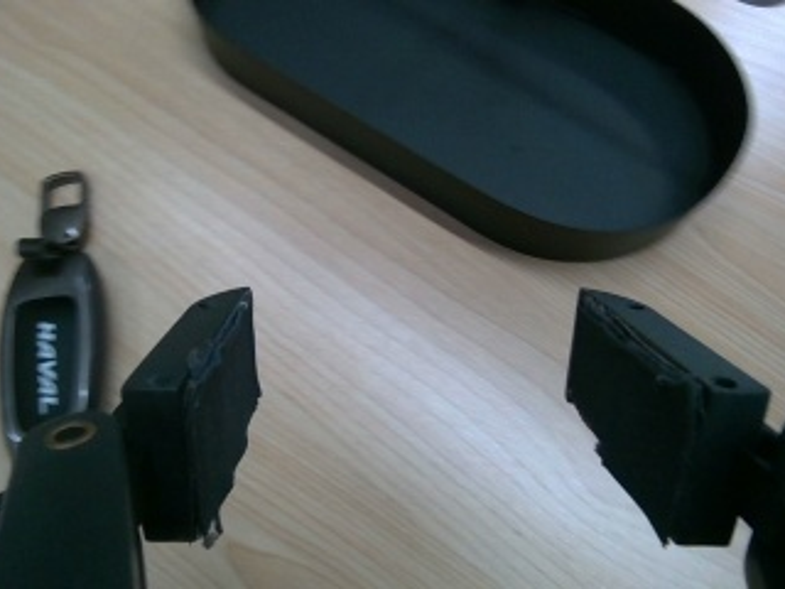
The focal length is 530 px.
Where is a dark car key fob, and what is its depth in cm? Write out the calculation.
Position in the image: (52, 337)
Edges: (6, 310), (101, 310)
Size in pixels = 101 - 6 = 95 px
Physical size ≈ 3.8 cm
Distance from the camera = focal length * physical size / size in pixels = 530 * 3.8 / 95 = 21.2 cm
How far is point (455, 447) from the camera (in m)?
0.21
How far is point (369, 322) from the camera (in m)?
0.23
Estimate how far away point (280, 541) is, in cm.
19.5
